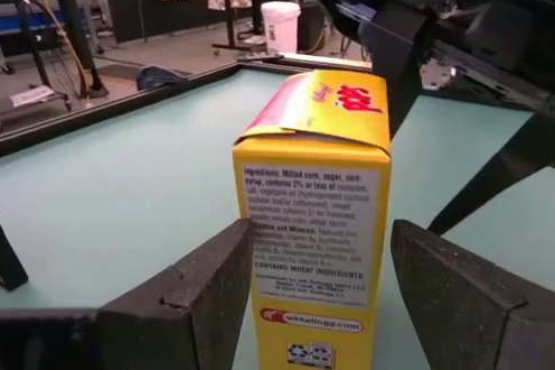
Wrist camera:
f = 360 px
fingertip-to-box seen at x=311, y=149 displacement: Left 0.4 centimetres; up 2.8 centimetres; back 0.3 centimetres.
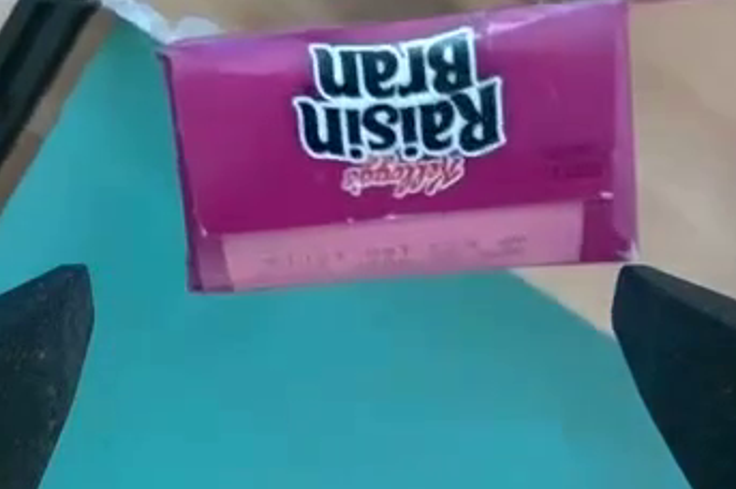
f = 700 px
fingertip-to-pink Raisin Bran box seen at x=404, y=146 displacement: Right 0.6 centimetres; up 2.4 centimetres; forward 0.1 centimetres.
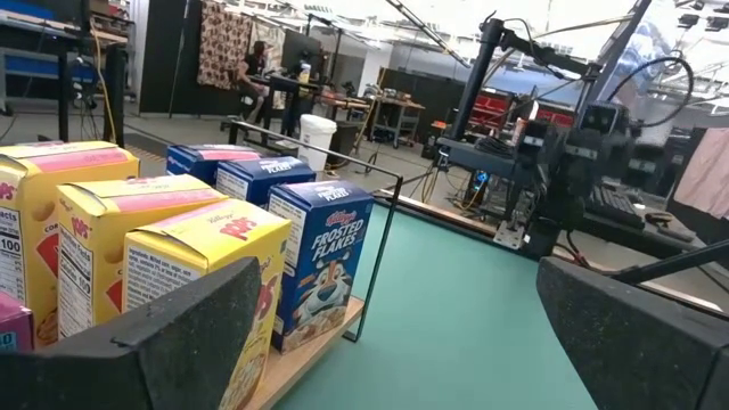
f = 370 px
fingertip-to-pink box seen at x=21, y=319 displacement: Left 10.6 centimetres; down 0.8 centimetres; back 1.2 centimetres.
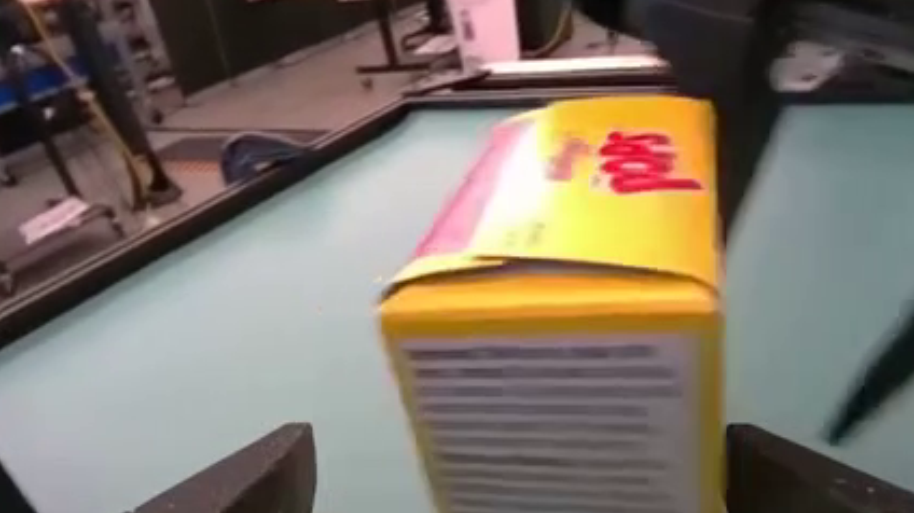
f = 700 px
fingertip-to-box seen at x=552, y=307 displacement: Right 0.1 centimetres; up 3.1 centimetres; back 2.2 centimetres.
